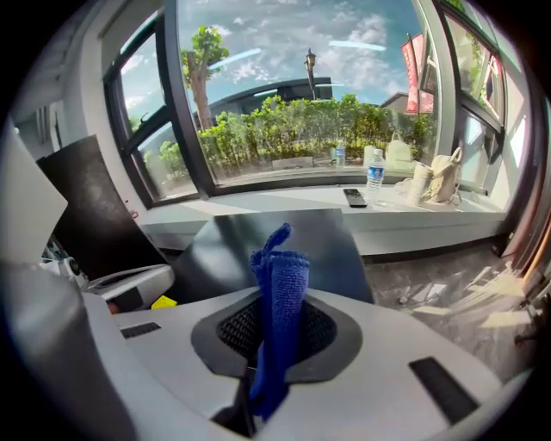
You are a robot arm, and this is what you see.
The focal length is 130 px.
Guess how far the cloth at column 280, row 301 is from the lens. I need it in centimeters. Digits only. 7.6
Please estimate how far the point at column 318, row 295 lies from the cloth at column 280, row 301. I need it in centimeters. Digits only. 3.1
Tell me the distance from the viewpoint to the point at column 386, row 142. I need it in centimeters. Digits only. 60.2
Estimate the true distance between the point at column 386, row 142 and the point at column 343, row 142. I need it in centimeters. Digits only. 29.6
